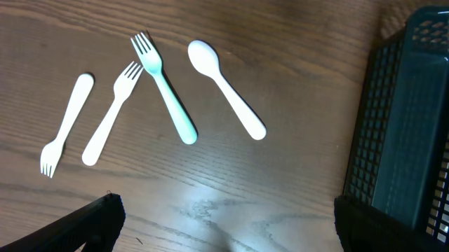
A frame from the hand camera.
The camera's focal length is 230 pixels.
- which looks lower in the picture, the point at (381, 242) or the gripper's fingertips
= the point at (381, 242)
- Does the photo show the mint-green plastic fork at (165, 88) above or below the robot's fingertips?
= above
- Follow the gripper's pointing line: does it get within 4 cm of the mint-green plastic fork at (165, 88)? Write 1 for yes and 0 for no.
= 0
